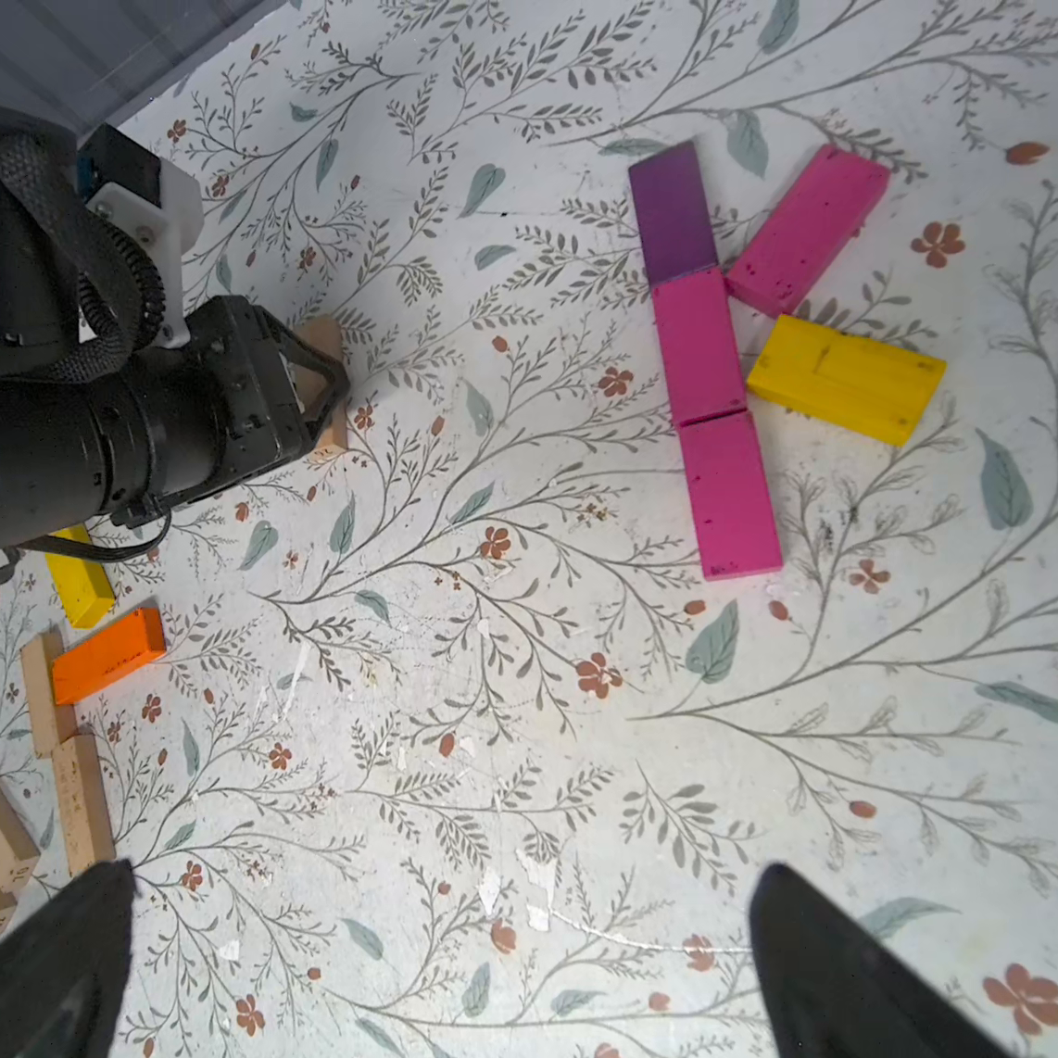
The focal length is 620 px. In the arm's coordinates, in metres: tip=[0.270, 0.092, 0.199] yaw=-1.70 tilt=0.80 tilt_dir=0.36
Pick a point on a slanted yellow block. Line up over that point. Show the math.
Slanted yellow block: at (859, 384)
Spot straight below the gripper: (646, 772)
Offset right in the picture ≈ 0.090 m
Offset up in the picture ≈ 0.138 m
Picture right, in the arm's axes = (cos(yaw), sin(yaw)) = (cos(-1.70), sin(-1.70)) = (-0.129, -0.992)
Picture up, in the arm's axes = (-sin(yaw), cos(yaw)) = (0.992, -0.129)
Move = offset right × picture right + offset up × picture up = 0.090 × (-0.129, -0.992) + 0.138 × (0.992, -0.129) = (0.125, -0.107) m
New position = tip + move = (0.270, 0.092) + (0.125, -0.107) = (0.395, -0.015) m
Length of the move = √(0.125² + (-0.107)²) = 0.165 m
Lined up before moving (within 0.02 m)? 0.165 ≥ 0.02, so no
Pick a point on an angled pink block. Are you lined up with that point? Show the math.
Angled pink block: at (835, 195)
Spot straight below the gripper: (646, 772)
Offset right in the picture ≈ 0.090 m
Offset up in the picture ≈ 0.212 m
Picture right, in the arm's axes = (cos(yaw), sin(yaw)) = (cos(-1.70), sin(-1.70)) = (-0.129, -0.992)
Picture up, in the arm's axes = (-sin(yaw), cos(yaw)) = (0.992, -0.129)
Move = offset right × picture right + offset up × picture up = 0.090 × (-0.129, -0.992) + 0.212 × (0.992, -0.129) = (0.199, -0.117) m
New position = tip + move = (0.270, 0.092) + (0.199, -0.117) = (0.469, -0.025) m
Length of the move = √(0.199² + (-0.117)²) = 0.231 m
Lined up (within 0.02 m)? 0.231 ≥ 0.02, so no
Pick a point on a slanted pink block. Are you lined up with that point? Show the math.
Slanted pink block: at (705, 380)
Spot straight below the gripper: (646, 772)
Offset right in the picture ≈ 0.036 m
Offset up in the picture ≈ 0.150 m
Picture right, in the arm's axes = (cos(yaw), sin(yaw)) = (cos(-1.70), sin(-1.70)) = (-0.129, -0.992)
Picture up, in the arm's axes = (-sin(yaw), cos(yaw)) = (0.992, -0.129)
Move = offset right × picture right + offset up × picture up = 0.036 × (-0.129, -0.992) + 0.150 × (0.992, -0.129) = (0.144, -0.055) m
New position = tip + move = (0.270, 0.092) + (0.144, -0.055) = (0.414, 0.037) m
Length of the move = √(0.144² + (-0.055)²) = 0.154 m
Lined up (within 0.02 m)? 0.154 ≥ 0.02, so no
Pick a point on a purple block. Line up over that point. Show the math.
Purple block: at (668, 175)
Spot straight below the gripper: (646, 772)
Offset right in the picture ≈ 0.029 m
Offset up in the picture ≈ 0.244 m
Picture right, in the arm's axes = (cos(yaw), sin(yaw)) = (cos(-1.70), sin(-1.70)) = (-0.129, -0.992)
Picture up, in the arm's axes = (-sin(yaw), cos(yaw)) = (0.992, -0.129)
Move = offset right × picture right + offset up × picture up = 0.029 × (-0.129, -0.992) + 0.244 × (0.992, -0.129) = (0.238, -0.060) m
New position = tip + move = (0.270, 0.092) + (0.238, -0.060) = (0.508, 0.032) m
Length of the move = √(0.238² + (-0.060)²) = 0.245 m
Lined up before moving (within 0.02 m)? 0.245 ≥ 0.02, so no
